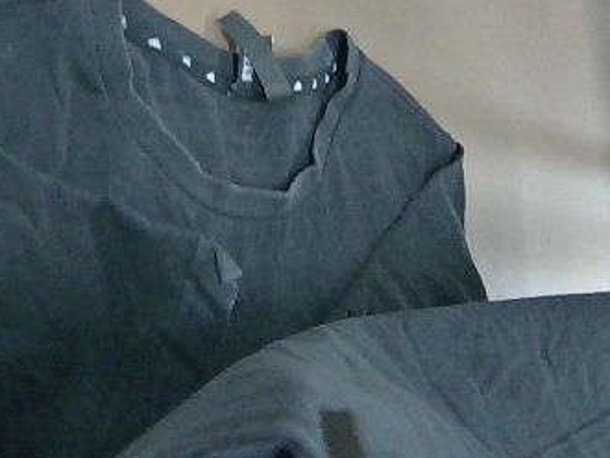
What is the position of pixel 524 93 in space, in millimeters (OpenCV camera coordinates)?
(193, -120, 767)

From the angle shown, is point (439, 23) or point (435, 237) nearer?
point (435, 237)

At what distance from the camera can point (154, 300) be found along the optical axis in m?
0.358

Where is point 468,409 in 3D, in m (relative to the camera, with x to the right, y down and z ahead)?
(0.039, 0.043, 0.216)

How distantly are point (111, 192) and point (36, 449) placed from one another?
0.103m

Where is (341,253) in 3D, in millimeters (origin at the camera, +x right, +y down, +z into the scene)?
(20, 13, 480)

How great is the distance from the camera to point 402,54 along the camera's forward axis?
23.40 inches

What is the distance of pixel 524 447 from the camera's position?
0.706 ft

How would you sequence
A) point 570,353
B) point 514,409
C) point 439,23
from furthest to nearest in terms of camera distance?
point 439,23, point 570,353, point 514,409

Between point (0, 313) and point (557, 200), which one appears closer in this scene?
point (0, 313)

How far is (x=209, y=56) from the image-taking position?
0.415 metres

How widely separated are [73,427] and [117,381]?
0.026 meters

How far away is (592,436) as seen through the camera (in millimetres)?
231

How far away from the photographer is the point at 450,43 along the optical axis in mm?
662

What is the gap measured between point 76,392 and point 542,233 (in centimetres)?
49.8

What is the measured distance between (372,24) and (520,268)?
235mm

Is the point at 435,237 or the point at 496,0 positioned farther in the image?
the point at 496,0

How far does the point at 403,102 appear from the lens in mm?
564

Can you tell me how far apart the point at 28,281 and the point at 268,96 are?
18.3 centimetres

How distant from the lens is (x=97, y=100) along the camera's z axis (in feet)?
1.146

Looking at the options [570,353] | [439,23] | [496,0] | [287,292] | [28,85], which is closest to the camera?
[570,353]

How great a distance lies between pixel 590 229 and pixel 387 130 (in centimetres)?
36.5

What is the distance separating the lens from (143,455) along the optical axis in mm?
152
